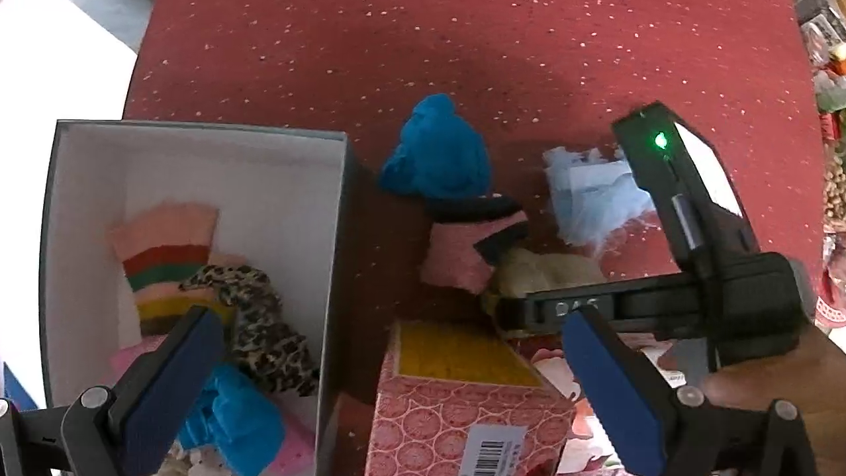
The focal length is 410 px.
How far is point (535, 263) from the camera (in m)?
0.224
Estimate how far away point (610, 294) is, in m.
0.126
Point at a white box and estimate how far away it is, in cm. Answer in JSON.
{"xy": [275, 185], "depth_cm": 28.4}
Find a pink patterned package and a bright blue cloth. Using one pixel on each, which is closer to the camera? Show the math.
Pink patterned package: at (462, 460), depth: about 12.4 cm
Bright blue cloth: at (440, 158), depth: about 23.4 cm
Depths: 12.4 < 23.4
Closer: pink patterned package
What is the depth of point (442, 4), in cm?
29.8
